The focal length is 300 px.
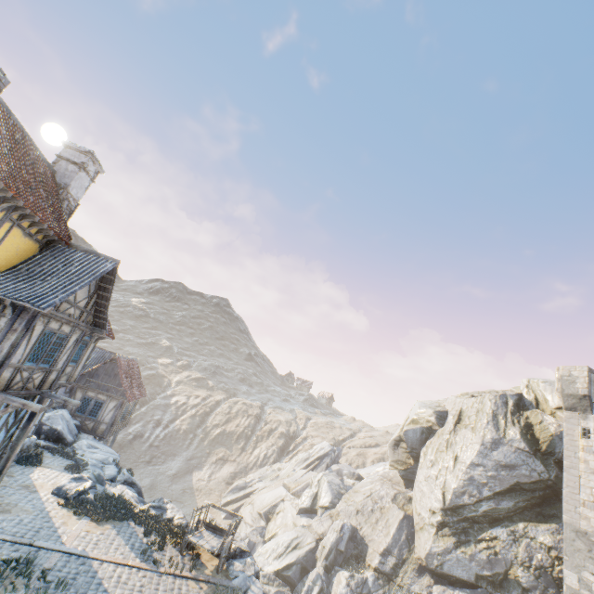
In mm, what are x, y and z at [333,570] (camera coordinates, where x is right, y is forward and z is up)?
(3119, 25266, -23252)

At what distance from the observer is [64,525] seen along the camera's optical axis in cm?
1124

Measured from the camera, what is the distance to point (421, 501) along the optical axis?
84.9 feet

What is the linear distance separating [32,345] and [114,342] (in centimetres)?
6970

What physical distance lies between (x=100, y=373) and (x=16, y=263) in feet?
51.8

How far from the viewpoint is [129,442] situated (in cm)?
4341

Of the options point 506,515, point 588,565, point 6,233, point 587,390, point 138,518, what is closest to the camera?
point 6,233

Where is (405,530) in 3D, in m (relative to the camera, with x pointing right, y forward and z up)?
(9.42, 25.88, -20.34)

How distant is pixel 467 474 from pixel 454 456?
2.10 m

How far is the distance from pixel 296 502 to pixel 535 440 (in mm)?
25559

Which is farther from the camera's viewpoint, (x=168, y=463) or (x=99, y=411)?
(x=168, y=463)

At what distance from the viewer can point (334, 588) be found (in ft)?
77.9

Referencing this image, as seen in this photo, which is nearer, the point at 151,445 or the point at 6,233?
the point at 6,233

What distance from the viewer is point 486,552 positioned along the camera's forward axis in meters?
20.3

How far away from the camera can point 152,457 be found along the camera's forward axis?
141ft

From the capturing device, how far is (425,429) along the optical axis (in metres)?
31.4

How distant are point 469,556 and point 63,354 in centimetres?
2820

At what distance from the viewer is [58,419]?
1919cm

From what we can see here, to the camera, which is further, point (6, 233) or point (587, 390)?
point (587, 390)

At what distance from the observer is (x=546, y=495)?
20.4 meters

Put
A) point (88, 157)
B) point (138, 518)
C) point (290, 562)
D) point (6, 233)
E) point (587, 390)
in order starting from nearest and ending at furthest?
point (6, 233)
point (138, 518)
point (88, 157)
point (587, 390)
point (290, 562)

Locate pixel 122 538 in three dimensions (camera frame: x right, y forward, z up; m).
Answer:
(-6.83, 11.65, -9.48)

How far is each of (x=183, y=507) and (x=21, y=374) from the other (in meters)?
34.5
